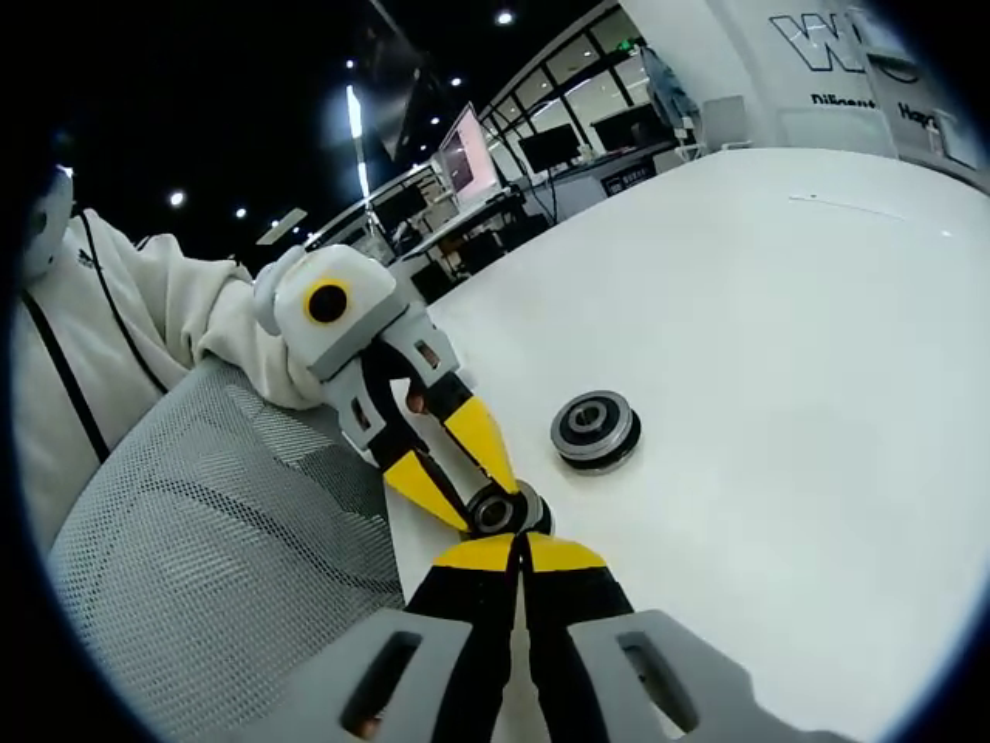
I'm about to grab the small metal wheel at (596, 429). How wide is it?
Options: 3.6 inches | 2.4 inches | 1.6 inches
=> 1.6 inches
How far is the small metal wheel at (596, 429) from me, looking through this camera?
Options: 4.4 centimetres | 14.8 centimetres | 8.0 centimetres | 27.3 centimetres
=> 14.8 centimetres
